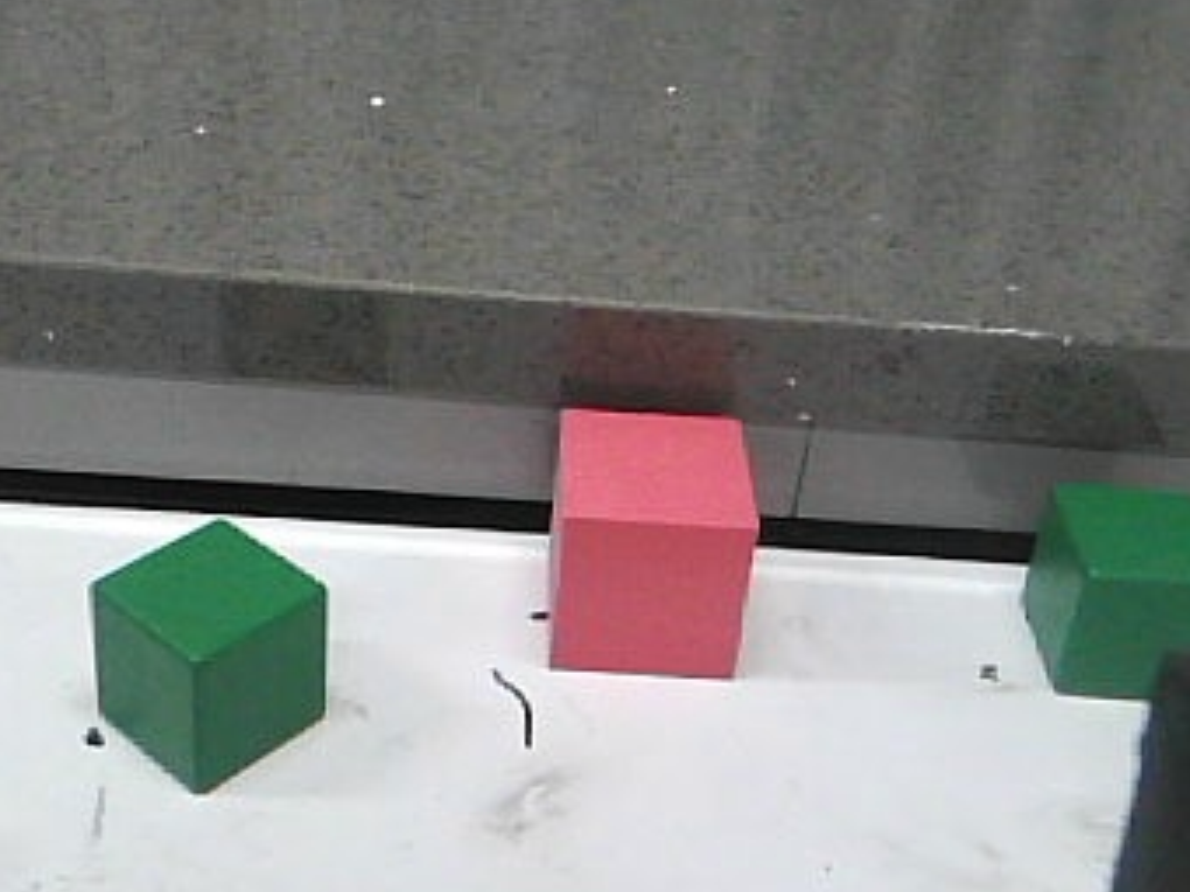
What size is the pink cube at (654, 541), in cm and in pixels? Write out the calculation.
True size ~ 8.0 cm
Endpoints: (647, 673), (662, 418)
Size in pixels = sqrt((662 - 647)**2 + (673 - 418)**2) = 255 px
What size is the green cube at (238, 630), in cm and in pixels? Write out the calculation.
True size ~ 7.2 cm
Endpoints: (105, 715), (315, 583)
Size in pixels = sqrt((315 - 105)**2 + (715 - 583)**2) = 248 px
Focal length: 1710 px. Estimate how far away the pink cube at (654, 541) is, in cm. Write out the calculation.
Distance = focal length * true size / size in pixels = 1710 * 8.0 / 255 = 53.6 cm
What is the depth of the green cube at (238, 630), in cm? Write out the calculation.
Distance = focal length * true size / size in pixels = 1710 * 7.2 / 248 = 49.6 cm
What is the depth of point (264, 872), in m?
0.458
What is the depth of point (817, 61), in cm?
75.2
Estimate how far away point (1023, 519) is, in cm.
59.6
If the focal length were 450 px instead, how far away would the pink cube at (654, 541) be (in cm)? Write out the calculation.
Distance = focal length * true size / size in pixels = 450 * 8.0 / 255 = 14.1 cm
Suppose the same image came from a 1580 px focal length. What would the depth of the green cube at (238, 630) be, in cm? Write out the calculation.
Distance = focal length * true size / size in pixels = 1580 * 7.2 / 248 = 45.9 cm
